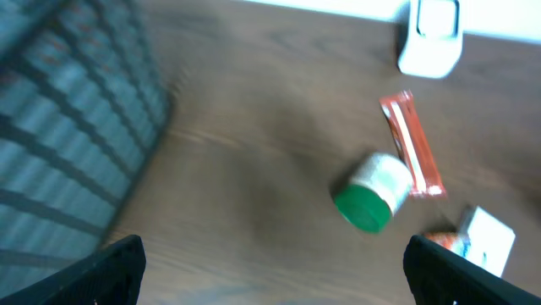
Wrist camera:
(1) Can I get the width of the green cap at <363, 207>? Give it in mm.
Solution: 63 millimeters
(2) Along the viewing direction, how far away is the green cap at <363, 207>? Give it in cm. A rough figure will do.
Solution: 32 centimeters
